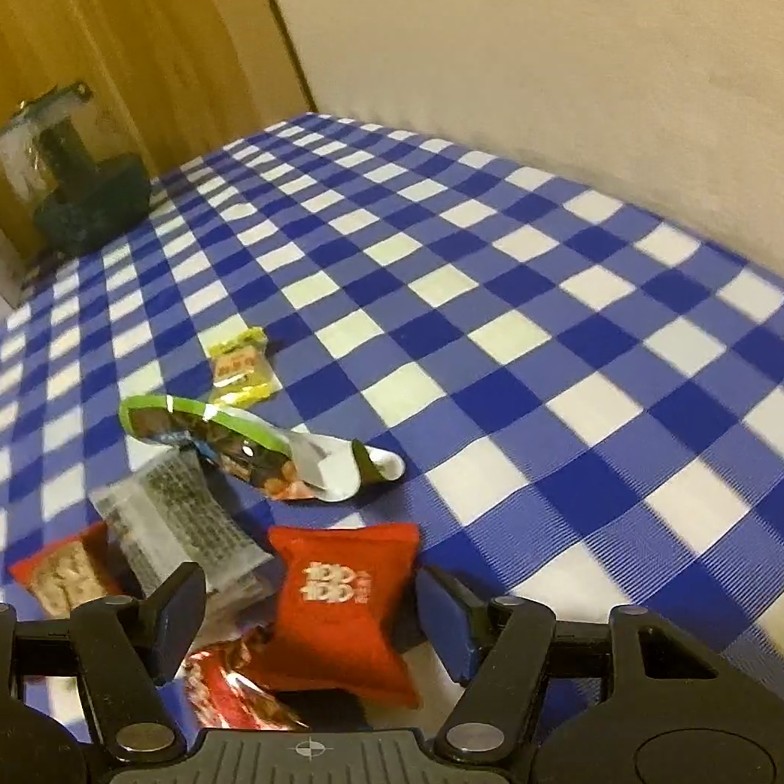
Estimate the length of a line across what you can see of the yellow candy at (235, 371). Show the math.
Real size ≈ 2.8 cm
Edges: (212, 378), (268, 362)
Apparent size = √((268 - 212)² + (378 - 362)²) = 58 px
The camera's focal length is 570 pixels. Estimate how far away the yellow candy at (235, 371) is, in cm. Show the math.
Distance from the camera = focal length × real size / apparent size = 570 × 2.8 / 58 = 27.5 cm
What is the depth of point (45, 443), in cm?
30.6
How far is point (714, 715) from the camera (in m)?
0.05
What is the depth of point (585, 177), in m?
0.30
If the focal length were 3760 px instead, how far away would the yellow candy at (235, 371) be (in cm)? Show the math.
Distance from the camera = focal length × real size / apparent size = 3760 × 2.8 / 58 = 181.5 cm
